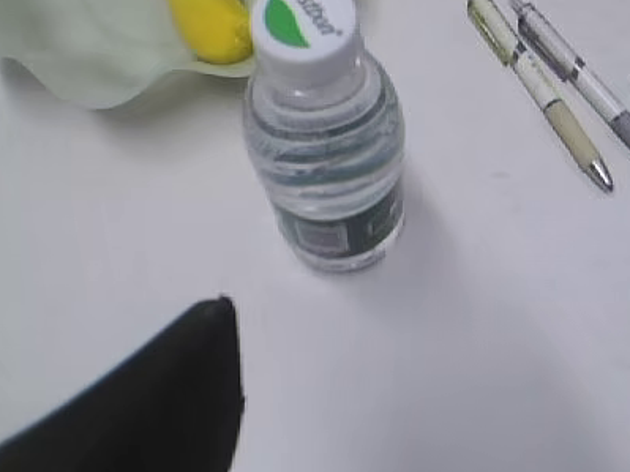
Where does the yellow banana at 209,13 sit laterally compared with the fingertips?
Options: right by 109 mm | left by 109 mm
left by 109 mm
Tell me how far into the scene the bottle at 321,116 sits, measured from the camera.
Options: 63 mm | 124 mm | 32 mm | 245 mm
245 mm
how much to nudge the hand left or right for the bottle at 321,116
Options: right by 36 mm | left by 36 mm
left by 36 mm
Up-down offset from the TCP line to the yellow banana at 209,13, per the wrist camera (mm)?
up by 1 mm
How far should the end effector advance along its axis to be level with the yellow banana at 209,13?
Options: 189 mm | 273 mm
273 mm
